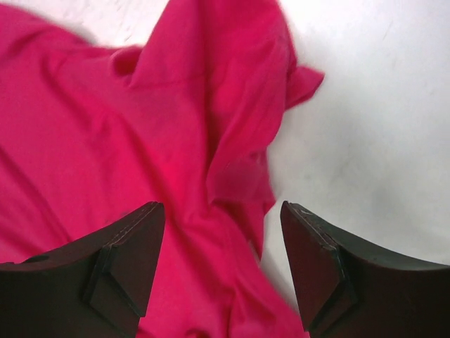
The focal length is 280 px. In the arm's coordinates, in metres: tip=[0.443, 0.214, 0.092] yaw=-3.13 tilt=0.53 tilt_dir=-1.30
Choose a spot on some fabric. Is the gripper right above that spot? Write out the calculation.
Fabric: pixel (171, 121)
Going straight down, the gripper lands at: (229, 171)
Gap right in the image: about -0.044 m
Gap up in the image: about 0.032 m
Image right, in the arm's axes = (cos(yaw), sin(yaw)) = (cos(-3.13), sin(-3.13)) = (-1.000, -0.012)
Image up, in the arm's axes = (-sin(yaw), cos(yaw)) = (0.012, -1.000)
Move = gap right * image right + gap up * image up = -0.044 * (-1.000, -0.012) + 0.032 * (0.012, -1.000) = (0.044, -0.031) m
Target = tip + move = (0.443, 0.214) + (0.044, -0.031) = (0.487, 0.183) m
Distance to move = sqrt(0.044^2 + (-0.031)^2) = 0.054 m
Lined up (within 0.02 m)? 0.054 >= 0.02, so no
